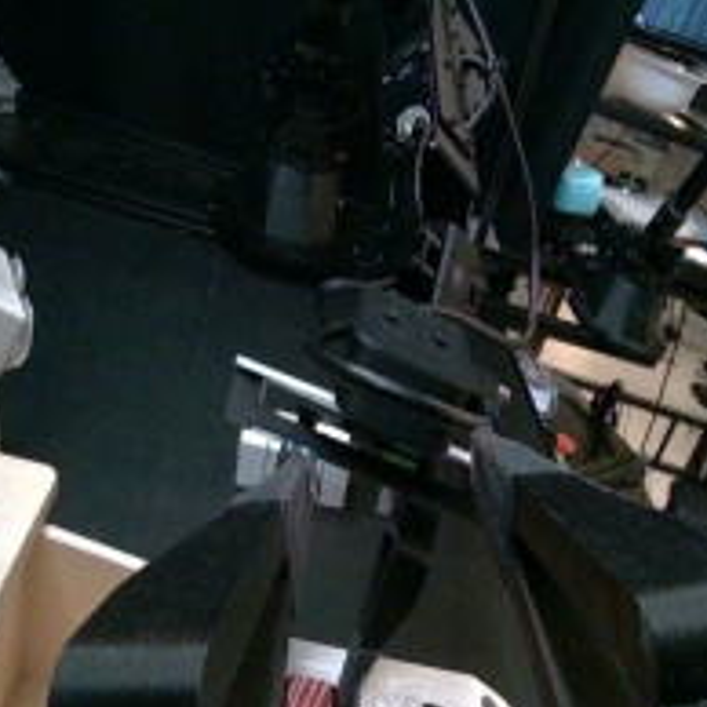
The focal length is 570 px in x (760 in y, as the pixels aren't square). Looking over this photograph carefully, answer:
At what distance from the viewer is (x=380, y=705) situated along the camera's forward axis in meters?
0.253

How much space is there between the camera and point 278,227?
667mm

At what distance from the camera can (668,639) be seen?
2.69 inches

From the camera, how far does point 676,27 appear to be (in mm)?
1079

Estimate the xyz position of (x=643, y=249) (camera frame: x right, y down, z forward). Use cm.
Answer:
(38.8, -10.4, 74.5)

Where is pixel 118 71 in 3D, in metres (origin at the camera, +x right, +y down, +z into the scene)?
(-0.315, -0.285, 0.792)

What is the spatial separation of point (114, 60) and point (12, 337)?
0.561 meters

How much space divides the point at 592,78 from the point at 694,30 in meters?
0.303

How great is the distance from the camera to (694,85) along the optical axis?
3.416ft

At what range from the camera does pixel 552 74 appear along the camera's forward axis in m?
0.974

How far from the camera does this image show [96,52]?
2.564 ft

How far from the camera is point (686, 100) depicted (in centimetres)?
105.7

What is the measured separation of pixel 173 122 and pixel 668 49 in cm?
93.5

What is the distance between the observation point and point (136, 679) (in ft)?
0.231

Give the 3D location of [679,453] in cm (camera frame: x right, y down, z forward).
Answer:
(79.7, 18.4, 134.1)

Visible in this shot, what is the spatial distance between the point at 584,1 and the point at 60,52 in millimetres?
802

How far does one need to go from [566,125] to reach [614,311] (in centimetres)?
35.3

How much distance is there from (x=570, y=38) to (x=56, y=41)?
78.3 cm
